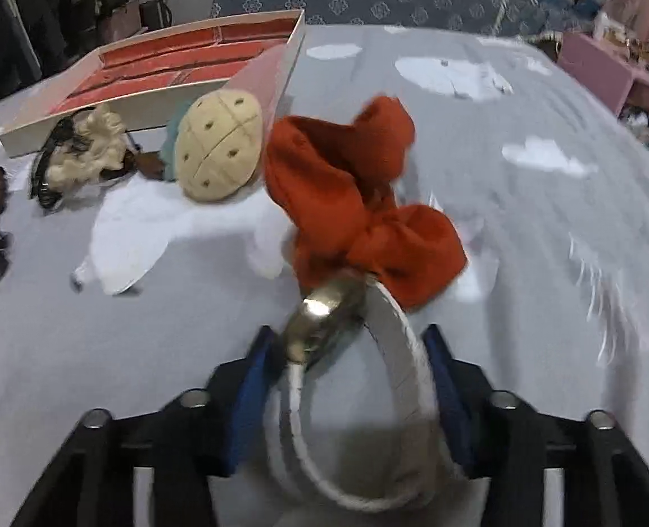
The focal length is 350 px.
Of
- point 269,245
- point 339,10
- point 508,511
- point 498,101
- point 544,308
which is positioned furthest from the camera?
point 339,10

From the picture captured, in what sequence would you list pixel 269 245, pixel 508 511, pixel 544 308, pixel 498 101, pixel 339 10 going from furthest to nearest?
pixel 339 10, pixel 498 101, pixel 269 245, pixel 544 308, pixel 508 511

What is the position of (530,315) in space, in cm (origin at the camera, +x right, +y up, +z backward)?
(8.8, -2.3, -13.0)

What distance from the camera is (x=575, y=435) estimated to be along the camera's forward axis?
5.9cm

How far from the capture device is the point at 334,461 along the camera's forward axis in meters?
0.103

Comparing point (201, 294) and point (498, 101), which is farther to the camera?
point (498, 101)

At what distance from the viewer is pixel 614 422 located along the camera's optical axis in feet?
0.182

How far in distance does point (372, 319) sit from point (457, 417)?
0.186 ft

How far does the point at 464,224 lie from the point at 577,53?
1.722 m

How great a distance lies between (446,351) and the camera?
0.097m

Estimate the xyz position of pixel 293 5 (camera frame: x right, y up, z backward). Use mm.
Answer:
(-147, 1064, -1144)

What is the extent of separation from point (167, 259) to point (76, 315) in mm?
59

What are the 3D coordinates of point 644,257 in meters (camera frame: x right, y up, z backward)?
(0.191, 0.001, -0.142)

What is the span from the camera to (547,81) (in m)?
0.281

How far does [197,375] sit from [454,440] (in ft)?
0.314

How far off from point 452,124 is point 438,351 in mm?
186

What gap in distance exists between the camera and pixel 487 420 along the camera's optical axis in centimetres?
7.0

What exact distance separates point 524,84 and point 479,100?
8.9 cm

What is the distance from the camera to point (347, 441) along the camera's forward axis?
10.7 cm

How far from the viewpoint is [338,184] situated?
0.377 ft

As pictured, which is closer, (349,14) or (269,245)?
(269,245)

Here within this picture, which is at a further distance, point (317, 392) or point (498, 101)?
point (498, 101)

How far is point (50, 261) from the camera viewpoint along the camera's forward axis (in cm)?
16.5
